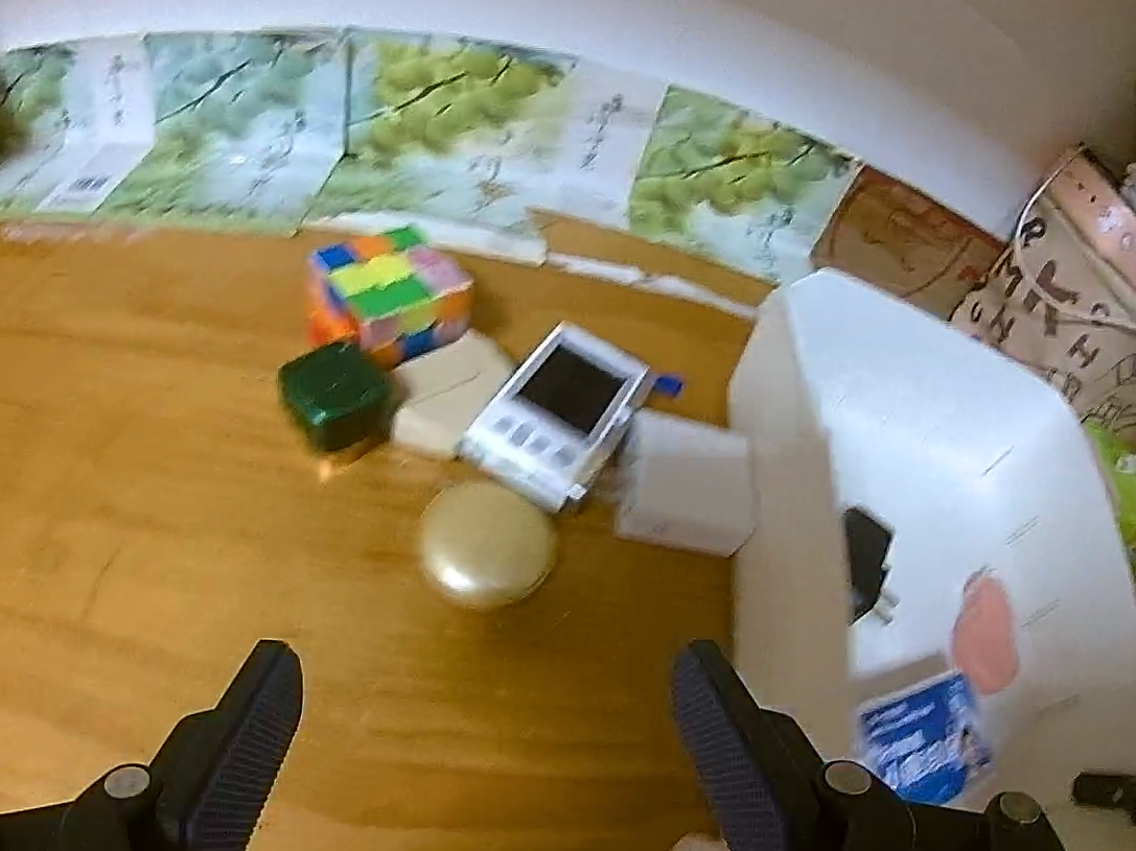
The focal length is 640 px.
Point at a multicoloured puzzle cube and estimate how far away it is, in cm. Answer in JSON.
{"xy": [391, 287], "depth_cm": 26.1}
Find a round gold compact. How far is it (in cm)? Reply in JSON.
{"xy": [487, 545], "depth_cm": 24.5}
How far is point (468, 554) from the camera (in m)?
0.241
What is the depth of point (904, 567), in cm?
29.0
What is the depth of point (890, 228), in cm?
39.9
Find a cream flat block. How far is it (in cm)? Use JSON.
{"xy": [441, 398], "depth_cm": 27.0}
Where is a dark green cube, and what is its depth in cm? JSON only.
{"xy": [333, 398], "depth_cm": 24.1}
